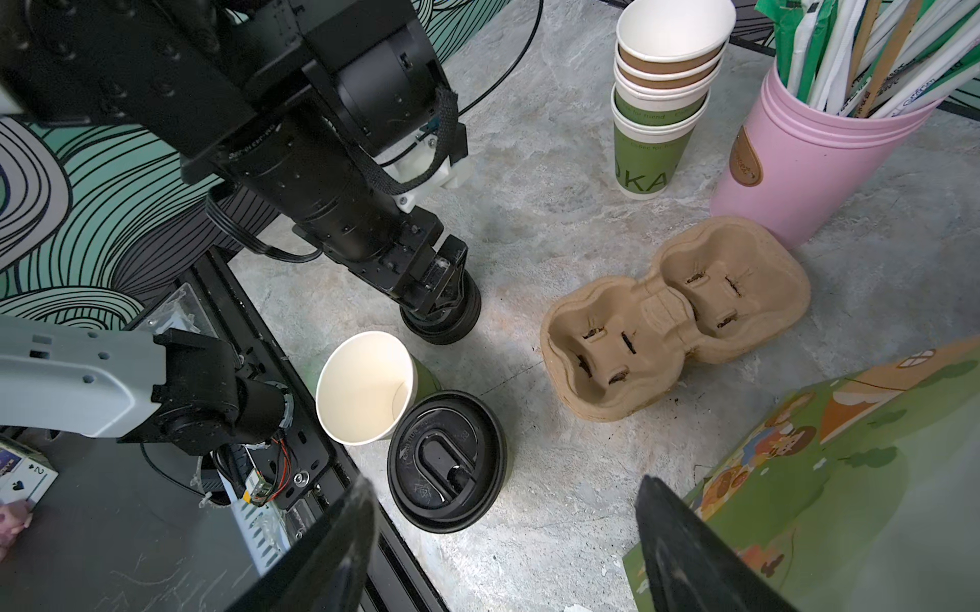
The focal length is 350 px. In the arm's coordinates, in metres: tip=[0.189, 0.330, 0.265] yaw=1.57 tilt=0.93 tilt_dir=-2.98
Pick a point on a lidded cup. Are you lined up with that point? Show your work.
Lidded cup: pixel (445, 460)
Going straight down, the gripper lands at: (558, 482)
Offset right in the image ≈ -0.068 m
Offset up in the image ≈ 0.014 m
Image right, in the arm's axes = (cos(yaw), sin(yaw)) = (cos(1.57), sin(1.57)) = (0.001, 1.000)
Image up, in the arm's axes = (-sin(yaw), cos(yaw)) = (-1.000, 0.001)
Move = offset right * image right + offset up * image up = -0.068 * (0.001, 1.000) + 0.014 * (-1.000, 0.001) = (-0.014, -0.068) m
New position = tip + move = (0.189, 0.330) + (-0.014, -0.068) = (0.175, 0.262) m
Length of the move = sqrt((-0.014)^2 + (-0.068)^2) = 0.069 m
Lined up (within 0.02 m)? 0.069 >= 0.02, so no
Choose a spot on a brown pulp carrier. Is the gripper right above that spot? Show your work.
Brown pulp carrier: pixel (674, 317)
Going straight down, the gripper lands at: (558, 482)
Offset right in the image ≈ 0.107 m
Offset up in the image ≈ 0.113 m
Image right, in the arm's axes = (cos(yaw), sin(yaw)) = (cos(1.57), sin(1.57)) = (0.001, 1.000)
Image up, in the arm's axes = (-sin(yaw), cos(yaw)) = (-1.000, 0.001)
Move = offset right * image right + offset up * image up = 0.107 * (0.001, 1.000) + 0.113 * (-1.000, 0.001) = (-0.113, 0.107) m
New position = tip + move = (0.189, 0.330) + (-0.113, 0.107) = (0.076, 0.437) m
Length of the move = sqrt((-0.113)^2 + 0.107^2) = 0.156 m
Lined up (within 0.02 m)? 0.156 >= 0.02, so no
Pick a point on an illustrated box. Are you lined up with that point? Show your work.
Illustrated box: pixel (822, 477)
Going straight down, the gripper lands at: (558, 482)
Offset right in the image ≈ 0.134 m
Offset up in the image ≈ 0.003 m
Image right, in the arm's axes = (cos(yaw), sin(yaw)) = (cos(1.57), sin(1.57)) = (0.001, 1.000)
Image up, in the arm's axes = (-sin(yaw), cos(yaw)) = (-1.000, 0.001)
Move = offset right * image right + offset up * image up = 0.134 * (0.001, 1.000) + 0.003 * (-1.000, 0.001) = (-0.003, 0.134) m
New position = tip + move = (0.189, 0.330) + (-0.003, 0.134) = (0.186, 0.464) m
Length of the move = sqrt((-0.003)^2 + 0.134^2) = 0.134 m
Lined up (within 0.02 m)? 0.134 >= 0.02, so no
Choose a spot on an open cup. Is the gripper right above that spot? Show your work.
Open cup: pixel (363, 386)
Going straight down, the gripper lands at: (558, 482)
Offset right in the image ≈ -0.178 m
Offset up in the image ≈ 0.079 m
Image right, in the arm's axes = (cos(yaw), sin(yaw)) = (cos(1.57), sin(1.57)) = (0.001, 1.000)
Image up, in the arm's axes = (-sin(yaw), cos(yaw)) = (-1.000, 0.001)
Move = offset right * image right + offset up * image up = -0.178 * (0.001, 1.000) + 0.079 * (-1.000, 0.001) = (-0.079, -0.178) m
New position = tip + move = (0.189, 0.330) + (-0.079, -0.178) = (0.110, 0.152) m
Length of the move = sqrt((-0.079)^2 + (-0.178)^2) = 0.195 m
Lined up (within 0.02 m)? 0.195 >= 0.02, so no
